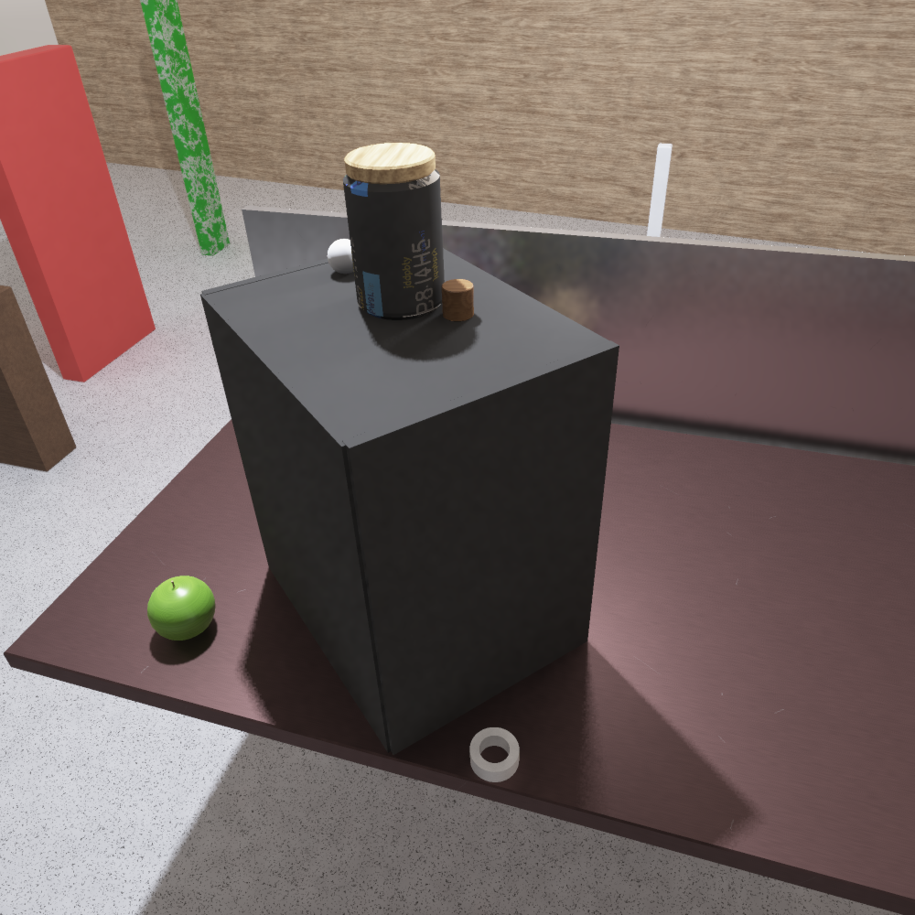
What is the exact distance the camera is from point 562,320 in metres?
0.726

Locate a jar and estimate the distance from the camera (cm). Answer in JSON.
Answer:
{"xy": [395, 229], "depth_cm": 67.8}

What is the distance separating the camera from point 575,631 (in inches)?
35.27

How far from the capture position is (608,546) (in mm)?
1055

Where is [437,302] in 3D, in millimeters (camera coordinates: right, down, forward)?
(-19, -152, 743)

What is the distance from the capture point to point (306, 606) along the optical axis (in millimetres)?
913

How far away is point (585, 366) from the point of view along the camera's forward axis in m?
0.670

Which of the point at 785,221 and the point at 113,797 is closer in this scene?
the point at 113,797

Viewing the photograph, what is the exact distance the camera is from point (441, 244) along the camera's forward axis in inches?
28.46

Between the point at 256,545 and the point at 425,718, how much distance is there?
401 millimetres

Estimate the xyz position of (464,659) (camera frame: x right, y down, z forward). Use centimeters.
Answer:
(0.7, 21.1, 79.3)

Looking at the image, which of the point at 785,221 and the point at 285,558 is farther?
the point at 785,221

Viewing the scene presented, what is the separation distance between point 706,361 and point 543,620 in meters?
0.581

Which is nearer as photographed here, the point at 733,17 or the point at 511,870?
the point at 511,870

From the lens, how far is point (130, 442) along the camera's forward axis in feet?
8.587

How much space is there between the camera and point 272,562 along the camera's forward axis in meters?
1.006

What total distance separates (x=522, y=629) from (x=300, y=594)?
276 mm

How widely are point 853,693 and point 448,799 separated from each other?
0.940 metres
